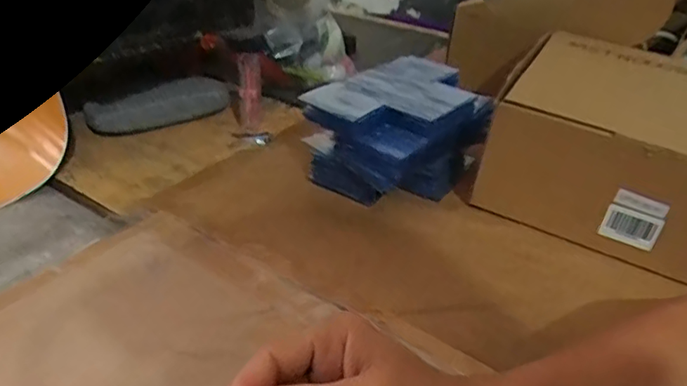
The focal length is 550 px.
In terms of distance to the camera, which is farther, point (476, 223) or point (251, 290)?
point (476, 223)

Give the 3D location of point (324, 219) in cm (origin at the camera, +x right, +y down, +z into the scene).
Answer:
(-1.6, 2.3, 47.3)

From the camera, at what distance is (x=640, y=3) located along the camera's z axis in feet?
2.13

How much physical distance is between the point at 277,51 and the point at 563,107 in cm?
39.1

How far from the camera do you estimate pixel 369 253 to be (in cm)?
43.7

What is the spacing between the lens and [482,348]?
1.192 ft

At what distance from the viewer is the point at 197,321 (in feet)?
1.19

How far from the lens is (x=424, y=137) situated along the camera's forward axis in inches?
19.33

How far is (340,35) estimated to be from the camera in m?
0.77

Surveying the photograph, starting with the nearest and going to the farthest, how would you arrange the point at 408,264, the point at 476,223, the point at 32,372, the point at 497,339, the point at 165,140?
the point at 32,372 → the point at 497,339 → the point at 408,264 → the point at 476,223 → the point at 165,140

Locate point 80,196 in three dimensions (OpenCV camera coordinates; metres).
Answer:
(-0.244, 0.004, 0.506)

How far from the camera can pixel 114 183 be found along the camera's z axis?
0.52m

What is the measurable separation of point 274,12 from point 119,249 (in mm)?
388

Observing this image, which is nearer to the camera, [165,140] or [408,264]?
[408,264]

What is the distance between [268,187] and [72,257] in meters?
0.18

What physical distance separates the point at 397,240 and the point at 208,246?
0.15 meters

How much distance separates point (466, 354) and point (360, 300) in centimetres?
8.1

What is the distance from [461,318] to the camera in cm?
38.6

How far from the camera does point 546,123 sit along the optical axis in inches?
17.33

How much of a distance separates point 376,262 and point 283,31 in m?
0.39

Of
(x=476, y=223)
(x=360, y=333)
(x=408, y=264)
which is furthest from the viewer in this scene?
(x=476, y=223)

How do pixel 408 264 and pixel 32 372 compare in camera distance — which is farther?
pixel 408 264

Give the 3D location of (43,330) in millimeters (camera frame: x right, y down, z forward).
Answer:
(-190, 87, 346)
